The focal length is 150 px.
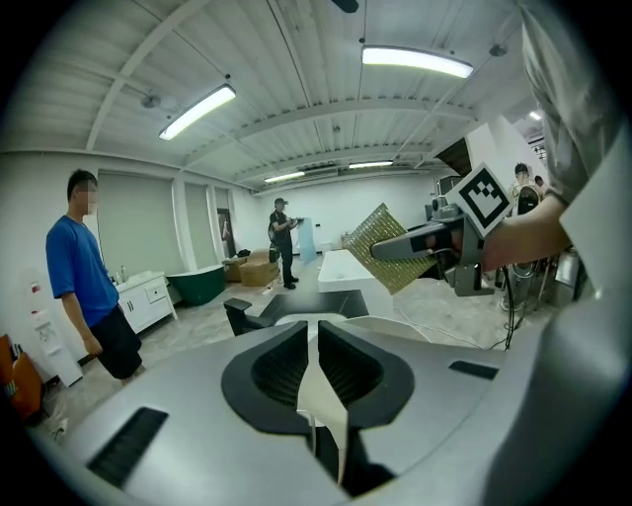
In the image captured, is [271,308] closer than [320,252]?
Yes

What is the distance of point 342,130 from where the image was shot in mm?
2460

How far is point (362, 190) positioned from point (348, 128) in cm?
238.7

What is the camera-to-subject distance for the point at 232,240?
4321 mm

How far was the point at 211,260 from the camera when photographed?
11.192 ft

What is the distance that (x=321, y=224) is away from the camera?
4975mm

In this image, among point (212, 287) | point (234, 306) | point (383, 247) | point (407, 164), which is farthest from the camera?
point (407, 164)

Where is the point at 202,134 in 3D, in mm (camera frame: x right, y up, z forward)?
(-1874, 1920, 1755)

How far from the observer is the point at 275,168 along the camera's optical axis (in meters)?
3.551

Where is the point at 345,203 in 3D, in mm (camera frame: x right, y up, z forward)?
(969, 1542, 4725)

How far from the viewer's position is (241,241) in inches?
173.02

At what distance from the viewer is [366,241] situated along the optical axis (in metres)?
0.221

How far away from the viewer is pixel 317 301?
0.728 metres

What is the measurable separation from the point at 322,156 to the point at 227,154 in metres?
2.194

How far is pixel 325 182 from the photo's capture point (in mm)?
4558

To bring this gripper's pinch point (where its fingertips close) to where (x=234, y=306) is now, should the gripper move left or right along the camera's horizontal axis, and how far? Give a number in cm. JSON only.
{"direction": "left", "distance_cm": 24.0}

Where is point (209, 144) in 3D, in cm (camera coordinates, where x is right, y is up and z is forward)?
(-193.8, 193.3, 205.8)

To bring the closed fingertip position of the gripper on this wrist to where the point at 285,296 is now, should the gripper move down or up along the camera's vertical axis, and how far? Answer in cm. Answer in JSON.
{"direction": "down", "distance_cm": 21.4}

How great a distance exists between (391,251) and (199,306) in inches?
124.11

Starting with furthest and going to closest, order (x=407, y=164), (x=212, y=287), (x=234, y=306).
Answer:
(x=407, y=164), (x=212, y=287), (x=234, y=306)

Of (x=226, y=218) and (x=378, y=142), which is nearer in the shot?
(x=378, y=142)

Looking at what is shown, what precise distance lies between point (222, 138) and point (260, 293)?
2.923 metres

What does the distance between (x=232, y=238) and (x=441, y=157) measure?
670.4 centimetres

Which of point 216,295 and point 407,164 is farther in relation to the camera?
point 407,164

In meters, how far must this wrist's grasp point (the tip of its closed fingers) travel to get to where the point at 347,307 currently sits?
0.595

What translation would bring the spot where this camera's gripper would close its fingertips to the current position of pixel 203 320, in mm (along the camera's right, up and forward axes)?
(-1688, -1013, 1709)

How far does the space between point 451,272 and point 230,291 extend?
3.481 m
